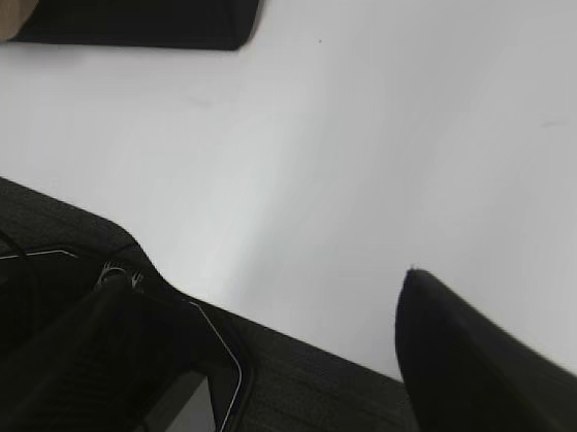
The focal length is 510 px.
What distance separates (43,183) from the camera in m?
0.301

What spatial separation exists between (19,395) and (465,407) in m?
0.071

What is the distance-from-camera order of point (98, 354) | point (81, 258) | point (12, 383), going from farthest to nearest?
point (81, 258) → point (98, 354) → point (12, 383)

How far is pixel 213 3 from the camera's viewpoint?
25.2 centimetres

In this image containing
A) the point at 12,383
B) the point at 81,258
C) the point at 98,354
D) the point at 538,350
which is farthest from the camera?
the point at 81,258

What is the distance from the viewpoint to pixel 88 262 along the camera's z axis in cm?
101.6

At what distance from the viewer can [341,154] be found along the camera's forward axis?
298 mm

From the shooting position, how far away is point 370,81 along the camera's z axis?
0.301 metres

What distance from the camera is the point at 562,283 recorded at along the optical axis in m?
0.291

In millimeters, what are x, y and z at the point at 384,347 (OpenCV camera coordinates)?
(54, 75, 290)

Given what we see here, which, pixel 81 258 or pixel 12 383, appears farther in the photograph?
pixel 81 258

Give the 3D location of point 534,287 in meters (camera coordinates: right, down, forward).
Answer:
(0.138, 0.040, 0.291)

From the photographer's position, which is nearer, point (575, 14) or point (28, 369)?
point (28, 369)

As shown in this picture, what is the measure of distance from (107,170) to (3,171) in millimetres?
64

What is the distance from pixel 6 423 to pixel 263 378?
94.9 cm

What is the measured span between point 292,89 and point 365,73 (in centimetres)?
4.4

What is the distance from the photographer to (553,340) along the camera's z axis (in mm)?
289

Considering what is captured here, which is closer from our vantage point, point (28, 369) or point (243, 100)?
point (28, 369)

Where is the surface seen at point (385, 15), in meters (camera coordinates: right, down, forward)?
(0.058, -0.119, 0.303)

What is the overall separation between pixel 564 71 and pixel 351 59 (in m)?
0.122

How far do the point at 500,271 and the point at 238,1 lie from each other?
0.674 ft

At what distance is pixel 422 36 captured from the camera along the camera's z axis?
302 mm

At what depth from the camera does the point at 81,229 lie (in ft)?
3.352
